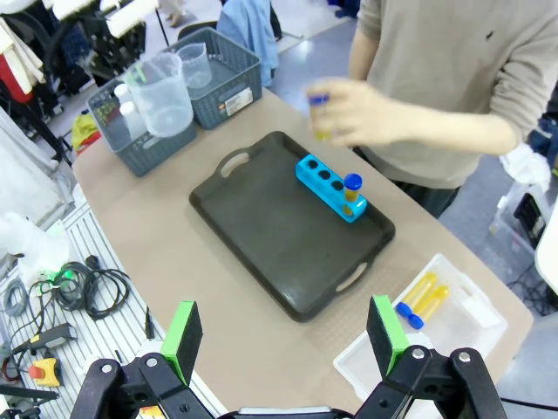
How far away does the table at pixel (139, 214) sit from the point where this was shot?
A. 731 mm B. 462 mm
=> A
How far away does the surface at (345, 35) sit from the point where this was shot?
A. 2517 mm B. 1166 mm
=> A
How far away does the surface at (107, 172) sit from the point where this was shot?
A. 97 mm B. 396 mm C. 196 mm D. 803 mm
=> D
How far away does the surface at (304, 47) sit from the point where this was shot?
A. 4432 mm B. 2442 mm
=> B
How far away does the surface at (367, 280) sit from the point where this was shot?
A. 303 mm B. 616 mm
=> B
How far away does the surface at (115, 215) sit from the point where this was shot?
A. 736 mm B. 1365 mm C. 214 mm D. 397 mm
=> A
